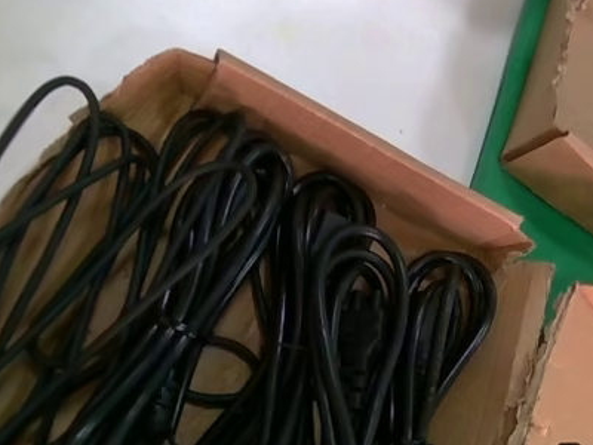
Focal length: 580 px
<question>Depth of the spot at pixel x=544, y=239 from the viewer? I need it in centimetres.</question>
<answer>Around 35.7 centimetres.</answer>
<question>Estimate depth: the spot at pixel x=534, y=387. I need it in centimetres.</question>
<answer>Around 28.1 centimetres.</answer>
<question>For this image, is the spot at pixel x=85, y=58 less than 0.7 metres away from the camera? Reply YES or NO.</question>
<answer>YES.</answer>
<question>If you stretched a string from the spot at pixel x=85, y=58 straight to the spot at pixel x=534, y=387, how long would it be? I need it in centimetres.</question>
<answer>Looks like 28.2 centimetres.</answer>
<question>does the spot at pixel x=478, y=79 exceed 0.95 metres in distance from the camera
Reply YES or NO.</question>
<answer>NO.</answer>
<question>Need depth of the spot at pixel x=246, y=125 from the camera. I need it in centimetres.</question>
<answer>Roughly 28.1 centimetres.</answer>
